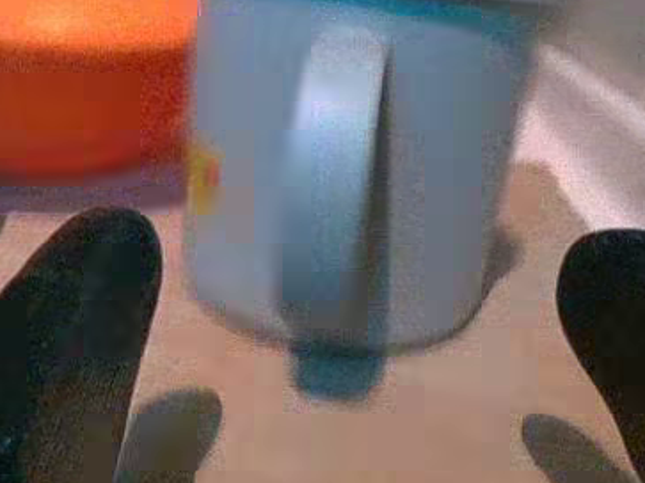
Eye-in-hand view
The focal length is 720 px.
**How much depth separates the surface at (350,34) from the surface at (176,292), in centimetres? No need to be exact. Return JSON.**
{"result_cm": 5}

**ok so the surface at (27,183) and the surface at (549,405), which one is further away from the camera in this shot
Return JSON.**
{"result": "surface at (27,183)"}

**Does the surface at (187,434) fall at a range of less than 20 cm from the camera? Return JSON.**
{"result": true}

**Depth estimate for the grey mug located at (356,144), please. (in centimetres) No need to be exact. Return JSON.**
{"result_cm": 11}

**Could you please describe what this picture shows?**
A pale grey mug with its handle facing the camera sits on a light tan surface between two dark gripper fingers, with part of an orange object at the upper left.

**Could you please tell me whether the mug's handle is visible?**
Yes, it is.

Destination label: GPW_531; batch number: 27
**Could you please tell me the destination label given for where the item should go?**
The destination label is GPW_531.

